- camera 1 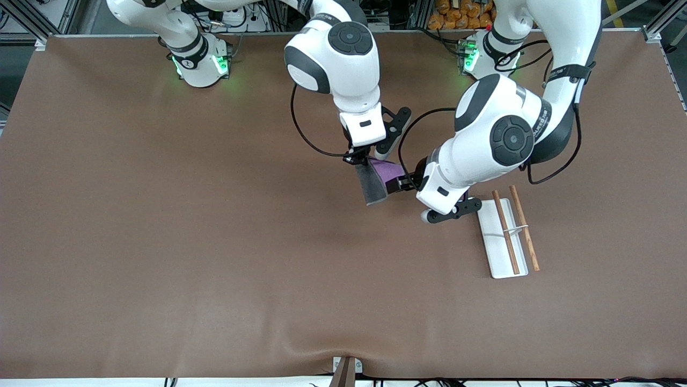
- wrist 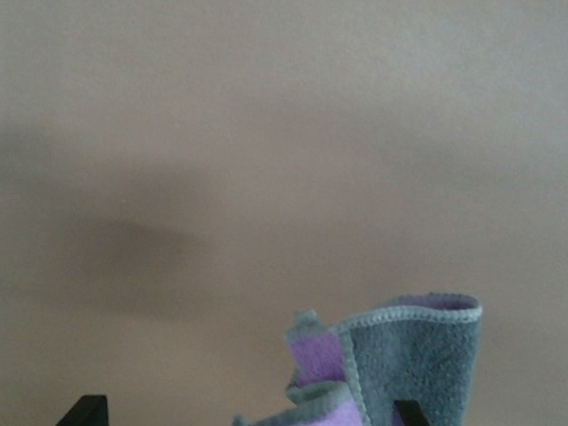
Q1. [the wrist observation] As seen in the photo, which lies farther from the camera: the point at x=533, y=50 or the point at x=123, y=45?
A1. the point at x=533, y=50

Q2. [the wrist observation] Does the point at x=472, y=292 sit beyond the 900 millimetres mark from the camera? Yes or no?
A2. no

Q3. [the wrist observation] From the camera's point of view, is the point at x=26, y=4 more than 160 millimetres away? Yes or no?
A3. yes

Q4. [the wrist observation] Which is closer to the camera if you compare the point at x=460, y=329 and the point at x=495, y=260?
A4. the point at x=460, y=329

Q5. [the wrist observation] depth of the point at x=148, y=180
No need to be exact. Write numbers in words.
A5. three hundred ninety-three millimetres

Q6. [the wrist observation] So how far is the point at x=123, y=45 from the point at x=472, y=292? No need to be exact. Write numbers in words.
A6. three hundred seventy-two millimetres

